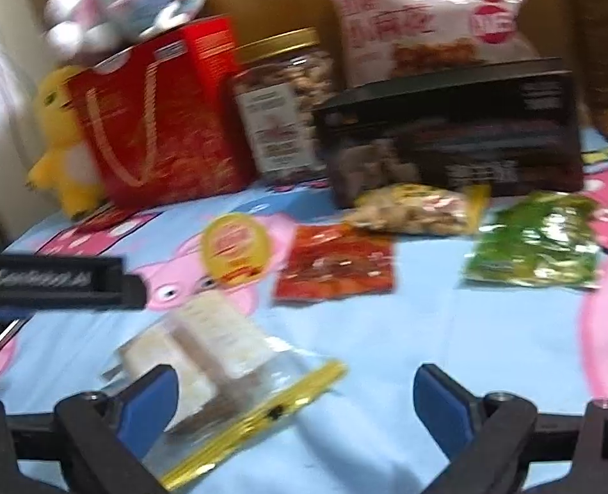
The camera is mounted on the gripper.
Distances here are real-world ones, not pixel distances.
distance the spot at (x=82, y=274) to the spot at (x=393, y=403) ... 132 millimeters
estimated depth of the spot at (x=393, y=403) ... 184 millimeters
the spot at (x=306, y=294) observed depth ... 270 millimeters
